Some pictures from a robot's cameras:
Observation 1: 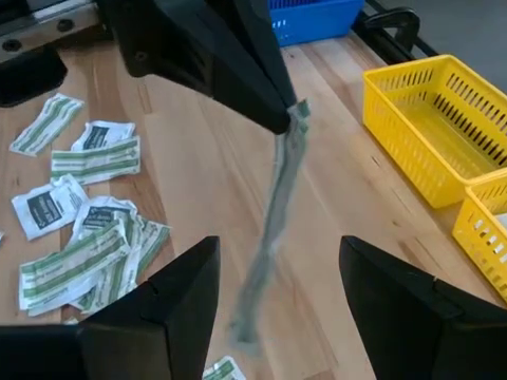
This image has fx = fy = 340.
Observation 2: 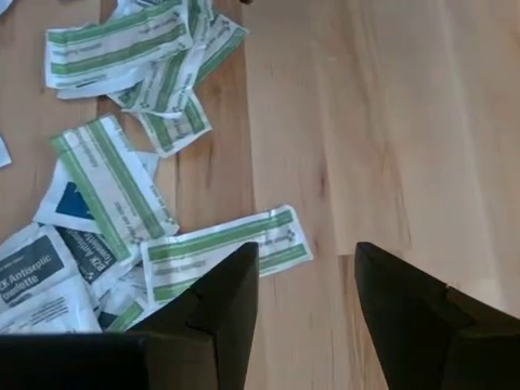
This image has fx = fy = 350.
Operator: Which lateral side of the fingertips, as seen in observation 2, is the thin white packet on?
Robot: left
